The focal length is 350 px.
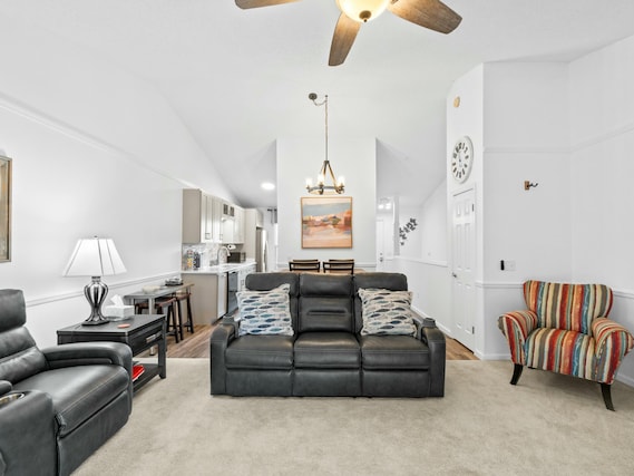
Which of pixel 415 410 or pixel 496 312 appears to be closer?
pixel 415 410

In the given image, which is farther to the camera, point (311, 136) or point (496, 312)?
point (311, 136)

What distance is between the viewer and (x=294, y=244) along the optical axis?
630 centimetres

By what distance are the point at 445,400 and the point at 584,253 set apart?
7.47ft

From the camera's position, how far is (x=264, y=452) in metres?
2.08

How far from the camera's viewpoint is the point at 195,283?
17.8 feet

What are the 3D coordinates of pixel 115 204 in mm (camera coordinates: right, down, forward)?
(-2237, -372, 3922)

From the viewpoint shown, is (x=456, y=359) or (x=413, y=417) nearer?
(x=413, y=417)

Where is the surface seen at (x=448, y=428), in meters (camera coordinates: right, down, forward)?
(0.88, 1.27, 2.33)

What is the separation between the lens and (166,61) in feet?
13.0

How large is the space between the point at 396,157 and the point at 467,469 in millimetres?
5639

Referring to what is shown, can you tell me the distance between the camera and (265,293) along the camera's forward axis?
325 cm

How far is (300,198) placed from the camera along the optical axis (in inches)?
249

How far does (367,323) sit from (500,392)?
4.00ft

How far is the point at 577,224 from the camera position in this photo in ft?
12.1

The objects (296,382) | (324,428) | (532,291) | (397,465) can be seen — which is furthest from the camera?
(532,291)

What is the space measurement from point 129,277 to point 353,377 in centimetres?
300

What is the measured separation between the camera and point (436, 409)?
259 cm

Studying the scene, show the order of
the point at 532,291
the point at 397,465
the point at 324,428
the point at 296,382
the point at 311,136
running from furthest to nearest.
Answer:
the point at 311,136 > the point at 532,291 > the point at 296,382 > the point at 324,428 > the point at 397,465

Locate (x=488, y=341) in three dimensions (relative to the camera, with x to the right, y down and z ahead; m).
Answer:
(1.86, 1.12, 3.78)

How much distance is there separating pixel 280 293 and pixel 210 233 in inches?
130

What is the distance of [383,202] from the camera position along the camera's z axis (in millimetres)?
10026

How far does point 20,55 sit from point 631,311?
5.50m
